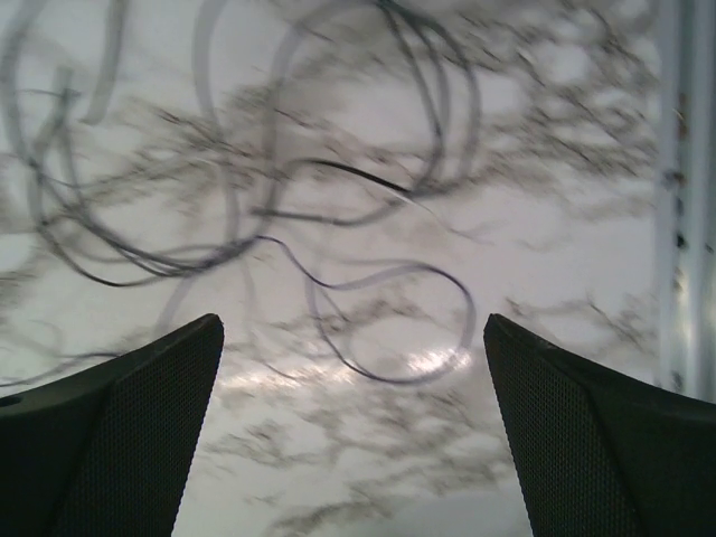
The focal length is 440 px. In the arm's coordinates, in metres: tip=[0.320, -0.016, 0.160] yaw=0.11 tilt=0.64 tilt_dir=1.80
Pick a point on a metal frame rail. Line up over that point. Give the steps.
Metal frame rail: pixel (681, 190)
Spot straight below the gripper: (373, 245)
Gap right in the image ~ 0.196 m
Gap up in the image ~ 0.036 m
Image right, in the arm's axes = (cos(yaw), sin(yaw)) = (cos(0.11), sin(0.11)) = (0.994, 0.110)
Image up, in the arm's axes = (-sin(yaw), cos(yaw)) = (-0.110, 0.994)
Move = gap right * image right + gap up * image up = 0.196 * (0.994, 0.110) + 0.036 * (-0.110, 0.994) = (0.191, 0.057) m
New position = tip + move = (0.320, -0.016) + (0.191, 0.057) = (0.511, 0.041) m
Distance to move = sqrt(0.191**2 + 0.057**2) = 0.199 m
Lined up already (within 0.02 m)? 0.199 >= 0.02, so no
